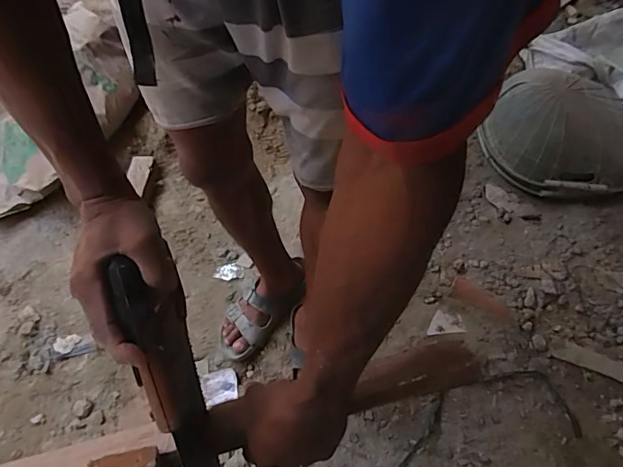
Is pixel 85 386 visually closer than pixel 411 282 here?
No

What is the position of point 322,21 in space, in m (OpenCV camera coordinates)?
(0.014, -0.208, 0.459)

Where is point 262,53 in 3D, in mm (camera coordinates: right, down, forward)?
(-53, -207, 542)

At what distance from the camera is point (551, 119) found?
1.088 metres

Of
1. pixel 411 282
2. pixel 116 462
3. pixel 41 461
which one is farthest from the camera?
pixel 41 461

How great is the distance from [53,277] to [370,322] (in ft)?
3.488

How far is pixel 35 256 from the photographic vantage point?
1.180m

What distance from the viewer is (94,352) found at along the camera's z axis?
1013 mm

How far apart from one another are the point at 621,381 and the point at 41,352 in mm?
1225

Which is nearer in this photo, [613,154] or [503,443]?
[503,443]

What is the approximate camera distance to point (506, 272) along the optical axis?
39.99 inches

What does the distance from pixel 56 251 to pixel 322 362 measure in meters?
1.065

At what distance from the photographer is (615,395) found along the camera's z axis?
0.858m

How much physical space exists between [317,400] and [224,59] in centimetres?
41.9

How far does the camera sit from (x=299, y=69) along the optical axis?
503 mm

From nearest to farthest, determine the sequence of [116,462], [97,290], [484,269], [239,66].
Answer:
[97,290]
[116,462]
[239,66]
[484,269]

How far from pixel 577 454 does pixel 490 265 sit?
1.361 ft

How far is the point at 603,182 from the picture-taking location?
3.540 ft

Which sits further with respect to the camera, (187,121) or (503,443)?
(503,443)

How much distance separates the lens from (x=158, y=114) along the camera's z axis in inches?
24.08

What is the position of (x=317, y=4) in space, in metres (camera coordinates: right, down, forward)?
(0.008, -0.223, 0.455)

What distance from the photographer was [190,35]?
53.5 cm

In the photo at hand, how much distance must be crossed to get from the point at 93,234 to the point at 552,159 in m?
1.073
